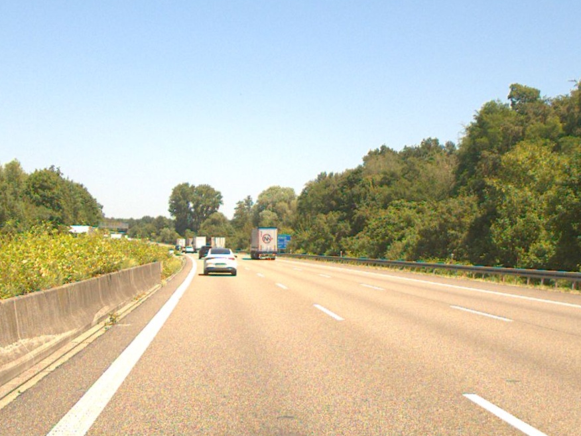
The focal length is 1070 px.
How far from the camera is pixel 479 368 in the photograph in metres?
13.9

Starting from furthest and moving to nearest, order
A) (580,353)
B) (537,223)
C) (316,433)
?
(537,223), (580,353), (316,433)

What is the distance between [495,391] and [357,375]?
190 centimetres

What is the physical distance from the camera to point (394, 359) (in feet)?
49.2

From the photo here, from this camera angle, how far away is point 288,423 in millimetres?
9418

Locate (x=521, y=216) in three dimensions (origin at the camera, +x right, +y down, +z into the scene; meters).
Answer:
(14.22, -0.05, 66.53)

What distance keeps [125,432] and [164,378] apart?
3.76 metres

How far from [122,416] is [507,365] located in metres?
6.29

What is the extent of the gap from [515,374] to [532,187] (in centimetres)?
5539

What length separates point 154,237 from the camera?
48.7m

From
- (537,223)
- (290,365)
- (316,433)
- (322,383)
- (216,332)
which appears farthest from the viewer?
(537,223)

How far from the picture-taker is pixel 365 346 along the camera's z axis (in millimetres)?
16894

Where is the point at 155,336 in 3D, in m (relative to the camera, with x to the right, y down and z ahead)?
(-2.37, 1.98, 18.65)

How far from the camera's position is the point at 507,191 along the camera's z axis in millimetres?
67839

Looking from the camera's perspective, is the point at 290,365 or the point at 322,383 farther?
the point at 290,365

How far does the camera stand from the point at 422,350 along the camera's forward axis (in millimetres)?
16194

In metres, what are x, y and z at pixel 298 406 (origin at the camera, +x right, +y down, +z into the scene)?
(0.08, 1.77, 10.51)

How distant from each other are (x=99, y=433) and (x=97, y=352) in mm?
6895

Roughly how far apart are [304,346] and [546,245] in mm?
44404

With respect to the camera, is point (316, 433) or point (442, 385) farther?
point (442, 385)

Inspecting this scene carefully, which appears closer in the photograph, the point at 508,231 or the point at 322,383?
the point at 322,383

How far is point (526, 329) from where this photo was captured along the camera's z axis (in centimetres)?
2087

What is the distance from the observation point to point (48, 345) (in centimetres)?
1484
